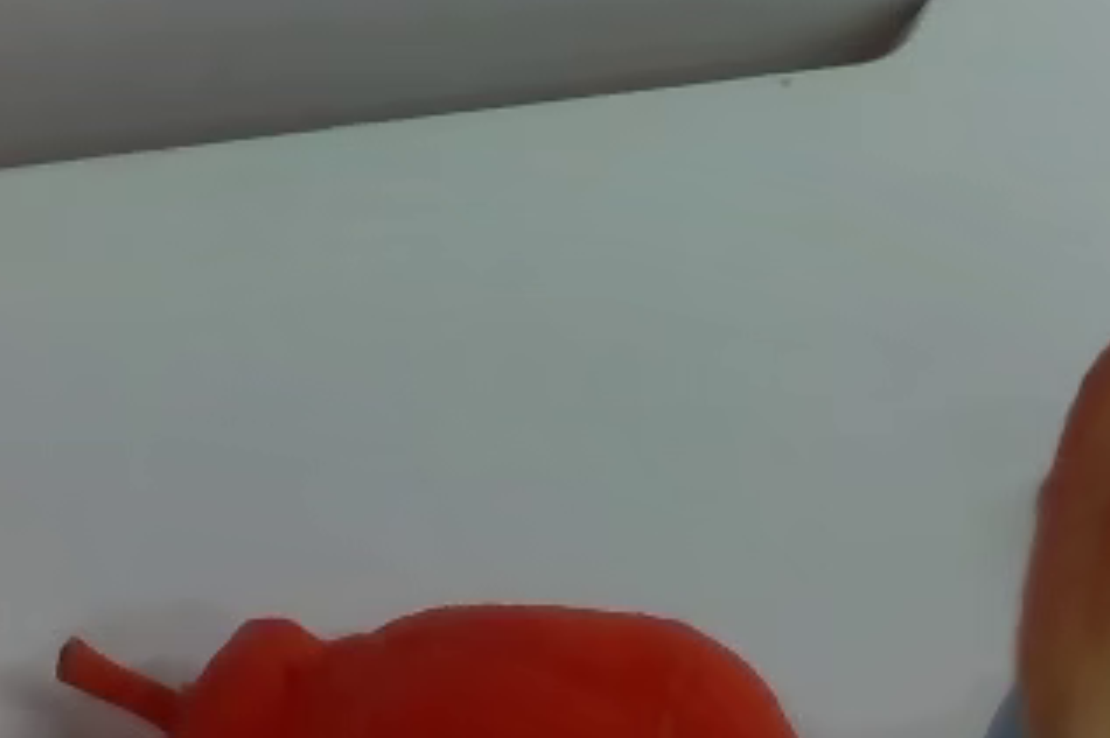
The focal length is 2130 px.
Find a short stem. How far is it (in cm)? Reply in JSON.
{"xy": [117, 680], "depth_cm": 29.8}
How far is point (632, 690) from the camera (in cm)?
26.7
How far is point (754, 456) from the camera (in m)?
0.391
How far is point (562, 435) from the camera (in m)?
0.376
